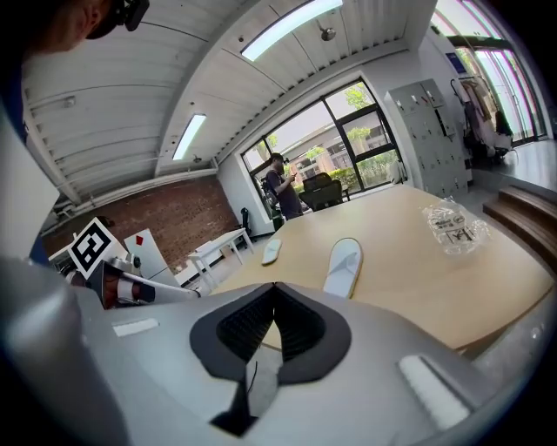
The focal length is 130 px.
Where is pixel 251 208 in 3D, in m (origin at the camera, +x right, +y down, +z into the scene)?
(-0.760, -0.321, 3.783)

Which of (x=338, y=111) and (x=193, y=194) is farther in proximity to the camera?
(x=193, y=194)

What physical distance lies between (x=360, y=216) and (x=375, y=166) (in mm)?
2407

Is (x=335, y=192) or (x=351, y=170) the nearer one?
(x=335, y=192)

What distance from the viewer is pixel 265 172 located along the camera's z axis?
3.405 metres

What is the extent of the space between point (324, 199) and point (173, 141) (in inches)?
113.50

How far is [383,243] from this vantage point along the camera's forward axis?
0.338 m

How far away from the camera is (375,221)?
1.558ft

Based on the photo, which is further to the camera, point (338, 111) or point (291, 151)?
point (291, 151)

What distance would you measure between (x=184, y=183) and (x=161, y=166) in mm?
786

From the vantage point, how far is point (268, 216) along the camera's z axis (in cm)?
383.9

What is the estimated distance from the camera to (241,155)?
352.8 centimetres

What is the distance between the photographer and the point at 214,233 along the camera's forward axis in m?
3.543

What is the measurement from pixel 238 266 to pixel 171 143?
281.6 centimetres

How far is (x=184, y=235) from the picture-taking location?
286.6cm

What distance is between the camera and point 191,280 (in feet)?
8.795

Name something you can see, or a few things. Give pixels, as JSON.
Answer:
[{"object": "crumpled clear plastic bag", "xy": [452, 226]}]

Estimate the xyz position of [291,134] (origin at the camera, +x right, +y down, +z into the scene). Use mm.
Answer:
(348, -1978, 2734)
